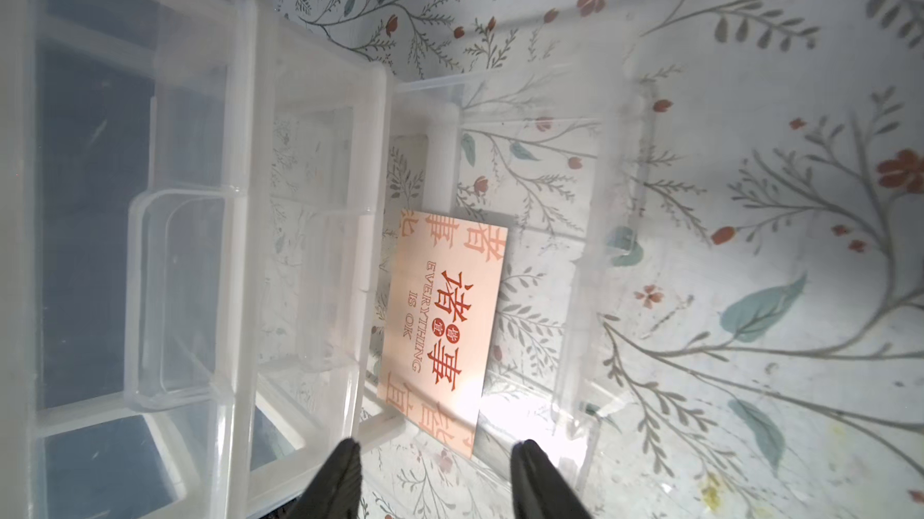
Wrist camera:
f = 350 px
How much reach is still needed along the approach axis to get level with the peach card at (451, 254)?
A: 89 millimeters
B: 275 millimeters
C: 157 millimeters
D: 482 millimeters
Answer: C
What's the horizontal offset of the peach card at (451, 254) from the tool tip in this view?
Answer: 5 millimeters right
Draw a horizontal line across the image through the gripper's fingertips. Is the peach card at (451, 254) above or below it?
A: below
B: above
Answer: B
